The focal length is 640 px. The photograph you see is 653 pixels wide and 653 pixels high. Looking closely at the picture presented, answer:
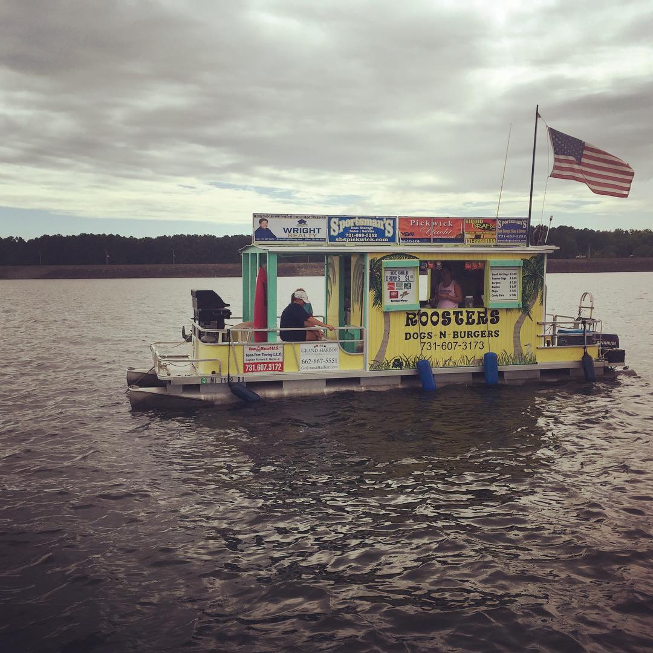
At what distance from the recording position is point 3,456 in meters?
11.0

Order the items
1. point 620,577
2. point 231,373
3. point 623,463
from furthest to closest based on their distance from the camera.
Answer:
point 231,373
point 623,463
point 620,577

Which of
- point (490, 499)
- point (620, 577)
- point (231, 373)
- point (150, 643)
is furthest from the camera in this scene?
point (231, 373)

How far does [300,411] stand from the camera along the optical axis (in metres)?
13.8

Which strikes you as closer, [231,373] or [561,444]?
[561,444]

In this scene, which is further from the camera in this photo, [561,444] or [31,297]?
[31,297]

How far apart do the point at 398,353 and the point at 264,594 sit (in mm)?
9135

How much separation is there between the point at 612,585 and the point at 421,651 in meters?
2.39

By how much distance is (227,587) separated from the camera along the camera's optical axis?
657 centimetres

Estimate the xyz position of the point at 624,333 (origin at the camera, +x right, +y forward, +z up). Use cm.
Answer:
(1528, 3278, -36)

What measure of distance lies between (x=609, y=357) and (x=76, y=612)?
49.2ft

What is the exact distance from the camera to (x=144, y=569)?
6.92 m

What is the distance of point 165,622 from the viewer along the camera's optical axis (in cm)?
595

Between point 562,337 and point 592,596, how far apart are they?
11.1 meters

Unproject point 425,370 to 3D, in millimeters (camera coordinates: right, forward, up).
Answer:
(2314, 14961, -1026)

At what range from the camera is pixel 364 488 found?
9.37 m

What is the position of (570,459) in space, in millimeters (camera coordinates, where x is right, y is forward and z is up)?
(4128, 10812, -2246)

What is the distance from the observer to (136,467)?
34.1 feet

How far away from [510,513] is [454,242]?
856 centimetres

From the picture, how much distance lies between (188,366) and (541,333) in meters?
8.98

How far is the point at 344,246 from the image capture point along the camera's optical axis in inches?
584

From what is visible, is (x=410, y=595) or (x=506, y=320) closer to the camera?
(x=410, y=595)

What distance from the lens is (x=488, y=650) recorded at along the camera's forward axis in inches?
219
